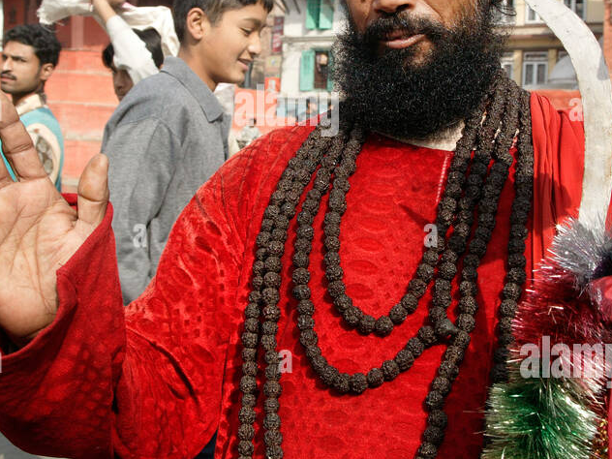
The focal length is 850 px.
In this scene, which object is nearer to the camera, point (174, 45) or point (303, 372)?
point (303, 372)

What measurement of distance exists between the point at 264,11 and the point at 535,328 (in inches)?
88.7

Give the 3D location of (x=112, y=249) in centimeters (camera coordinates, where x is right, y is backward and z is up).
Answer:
(-30, -132, -3)

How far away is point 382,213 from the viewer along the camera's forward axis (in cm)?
171

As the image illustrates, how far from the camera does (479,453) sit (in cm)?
147

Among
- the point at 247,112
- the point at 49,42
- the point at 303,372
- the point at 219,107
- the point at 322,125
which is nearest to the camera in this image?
the point at 303,372

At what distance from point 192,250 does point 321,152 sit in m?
0.36

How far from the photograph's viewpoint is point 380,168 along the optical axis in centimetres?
179

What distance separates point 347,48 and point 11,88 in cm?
254

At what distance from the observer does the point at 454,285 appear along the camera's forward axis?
1.61 metres

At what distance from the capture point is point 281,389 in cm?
162

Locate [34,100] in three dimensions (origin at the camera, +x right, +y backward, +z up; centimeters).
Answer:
(-130, -399, 62)

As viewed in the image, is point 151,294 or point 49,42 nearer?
point 151,294

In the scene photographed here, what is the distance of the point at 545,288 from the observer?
1.20 metres

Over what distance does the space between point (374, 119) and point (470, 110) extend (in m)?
0.20

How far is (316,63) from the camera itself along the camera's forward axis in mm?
37885

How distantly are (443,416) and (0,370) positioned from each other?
0.73 metres

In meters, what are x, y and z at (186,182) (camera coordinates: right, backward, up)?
(-0.41, -2.87, 0.16)

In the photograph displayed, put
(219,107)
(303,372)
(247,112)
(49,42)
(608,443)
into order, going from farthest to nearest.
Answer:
(247,112)
(49,42)
(219,107)
(303,372)
(608,443)

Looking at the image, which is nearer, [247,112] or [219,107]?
[219,107]

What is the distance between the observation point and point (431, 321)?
1.56 m

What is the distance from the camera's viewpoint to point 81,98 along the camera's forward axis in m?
15.3

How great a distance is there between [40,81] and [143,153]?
162 centimetres
